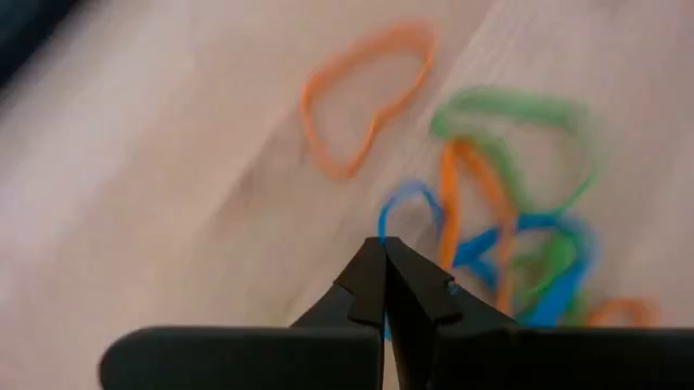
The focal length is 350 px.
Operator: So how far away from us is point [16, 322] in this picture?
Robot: around 0.139 metres
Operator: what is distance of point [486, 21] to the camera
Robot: around 0.154 metres
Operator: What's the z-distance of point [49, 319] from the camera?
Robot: around 0.138 metres
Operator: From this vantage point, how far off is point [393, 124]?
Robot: around 0.146 metres
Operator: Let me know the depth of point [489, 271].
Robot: around 0.131 metres
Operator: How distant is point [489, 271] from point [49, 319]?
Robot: around 0.173 metres
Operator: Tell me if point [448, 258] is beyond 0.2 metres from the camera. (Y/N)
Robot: N
